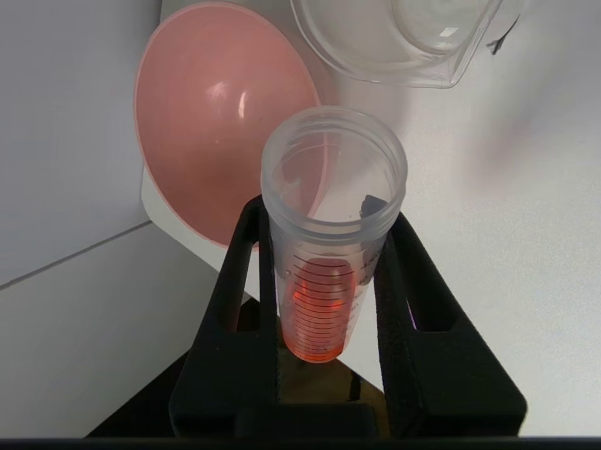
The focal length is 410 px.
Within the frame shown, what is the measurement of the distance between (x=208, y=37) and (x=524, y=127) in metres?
0.196

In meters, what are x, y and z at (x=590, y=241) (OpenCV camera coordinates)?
(0.165, 0.009, 0.234)

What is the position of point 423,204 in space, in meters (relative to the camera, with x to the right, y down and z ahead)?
(0.083, -0.014, 0.276)

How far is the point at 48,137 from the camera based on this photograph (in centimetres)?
29.7

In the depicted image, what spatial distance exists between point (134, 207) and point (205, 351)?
0.386 metres

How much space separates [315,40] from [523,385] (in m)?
0.270

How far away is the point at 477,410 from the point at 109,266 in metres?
0.441

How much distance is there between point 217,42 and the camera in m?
0.258

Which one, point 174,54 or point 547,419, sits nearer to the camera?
point 174,54

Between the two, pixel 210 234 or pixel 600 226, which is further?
pixel 210 234

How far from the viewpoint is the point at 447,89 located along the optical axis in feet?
0.795

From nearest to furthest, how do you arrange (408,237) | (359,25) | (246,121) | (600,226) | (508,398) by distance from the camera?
1. (508,398)
2. (408,237)
3. (600,226)
4. (359,25)
5. (246,121)

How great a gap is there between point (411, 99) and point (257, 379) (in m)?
0.227

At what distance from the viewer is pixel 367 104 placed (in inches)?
10.67

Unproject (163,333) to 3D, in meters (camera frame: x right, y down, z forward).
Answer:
(-0.223, 0.176, 0.648)

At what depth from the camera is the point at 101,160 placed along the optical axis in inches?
13.86

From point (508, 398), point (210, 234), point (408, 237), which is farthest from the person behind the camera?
point (210, 234)

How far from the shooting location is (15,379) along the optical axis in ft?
1.318

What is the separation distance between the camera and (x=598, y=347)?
0.830ft

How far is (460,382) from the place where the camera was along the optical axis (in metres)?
0.069

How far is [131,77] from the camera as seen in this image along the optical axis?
13.12 inches

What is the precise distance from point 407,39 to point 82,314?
0.422 meters

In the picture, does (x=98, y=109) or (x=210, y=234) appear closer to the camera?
(x=210, y=234)
